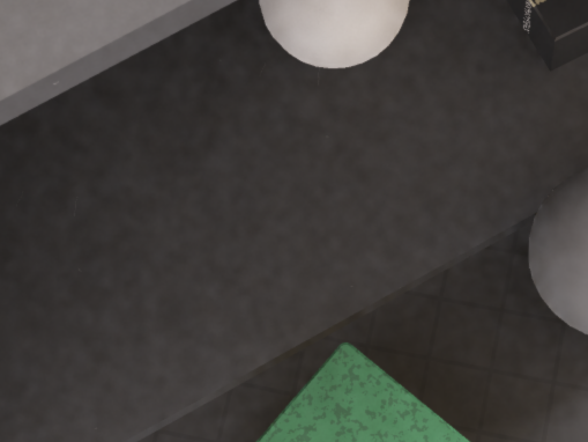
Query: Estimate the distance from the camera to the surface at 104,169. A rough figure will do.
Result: 0.57 metres
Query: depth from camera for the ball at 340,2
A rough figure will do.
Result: 0.52 metres
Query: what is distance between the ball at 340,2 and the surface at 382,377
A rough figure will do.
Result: 0.13 metres
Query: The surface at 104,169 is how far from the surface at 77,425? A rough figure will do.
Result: 0.10 metres
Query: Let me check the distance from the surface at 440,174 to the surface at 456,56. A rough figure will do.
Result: 0.05 metres
